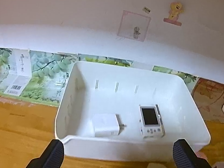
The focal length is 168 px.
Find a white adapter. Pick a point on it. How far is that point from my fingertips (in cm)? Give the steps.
Where the fingertips would meet: at (115, 141), depth ≈ 13.1 cm
White adapter: at (107, 125), depth ≈ 35.4 cm
Ahead = object depth − fingertip depth = 35.4 − 13.1 = 22.3 cm
Right of the fingertips ≈ -1.9 cm
Down from the fingertips ≈ 2.4 cm
Distance = √(ahead² + right² + down²) = √(22.3² + (-1.9)² + 2.4²) = 22.5 cm
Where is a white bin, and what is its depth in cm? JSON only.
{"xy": [132, 146], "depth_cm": 27.6}
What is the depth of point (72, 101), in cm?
42.2
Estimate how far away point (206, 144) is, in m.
0.29
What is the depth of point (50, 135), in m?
0.35
